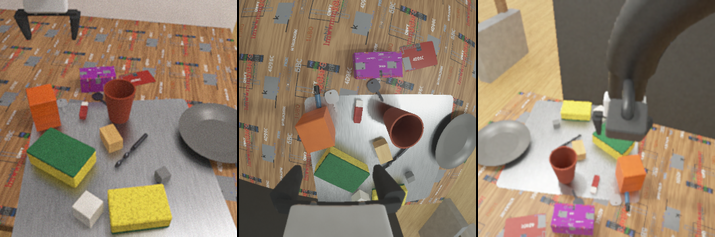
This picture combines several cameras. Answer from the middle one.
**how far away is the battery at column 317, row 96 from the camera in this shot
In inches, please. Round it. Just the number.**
12

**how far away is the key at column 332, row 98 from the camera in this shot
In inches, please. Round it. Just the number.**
12

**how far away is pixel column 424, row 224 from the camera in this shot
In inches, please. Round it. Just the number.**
62

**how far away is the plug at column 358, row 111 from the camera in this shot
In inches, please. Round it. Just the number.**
12

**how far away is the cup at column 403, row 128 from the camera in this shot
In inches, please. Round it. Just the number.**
13

